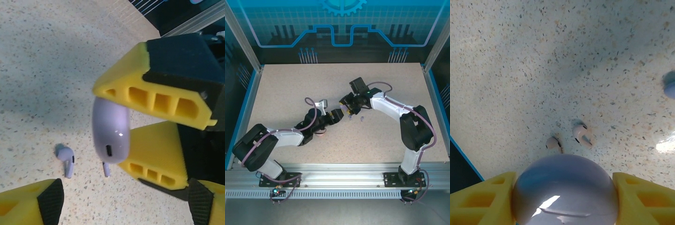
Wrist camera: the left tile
the purple case seen at (111, 128) span across	2.0 centimeters
the purple case seen at (111, 128) camera depth	10.4 centimeters
